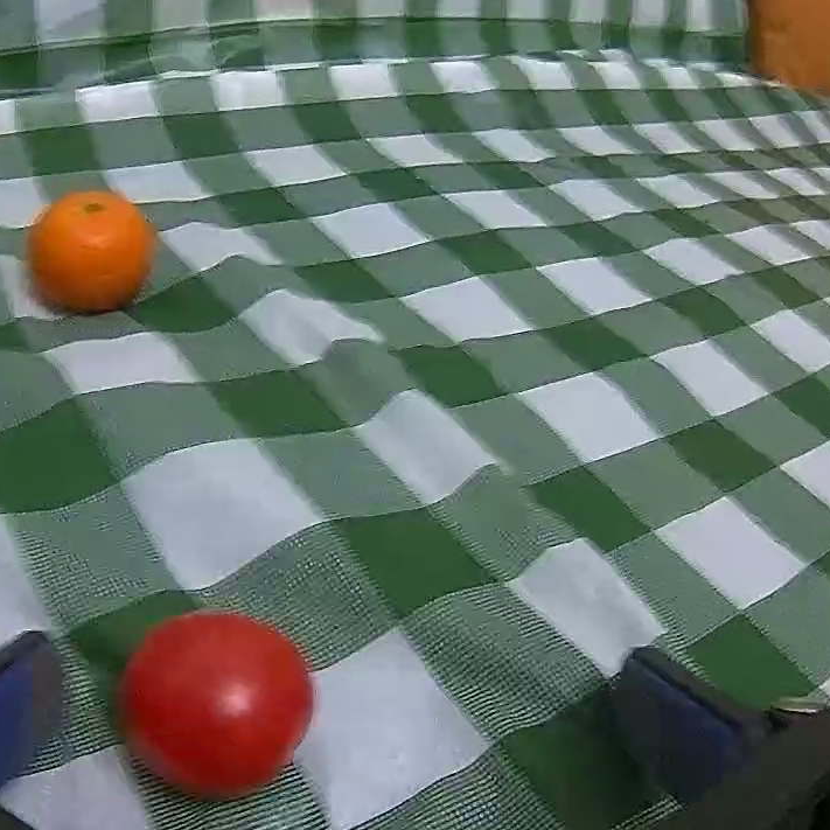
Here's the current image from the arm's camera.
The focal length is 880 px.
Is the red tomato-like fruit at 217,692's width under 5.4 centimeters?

yes

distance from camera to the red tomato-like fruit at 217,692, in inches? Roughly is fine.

about 5 inches

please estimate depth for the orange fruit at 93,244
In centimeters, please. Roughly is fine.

about 23 centimeters

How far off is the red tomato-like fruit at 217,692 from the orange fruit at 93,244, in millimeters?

about 152 millimeters

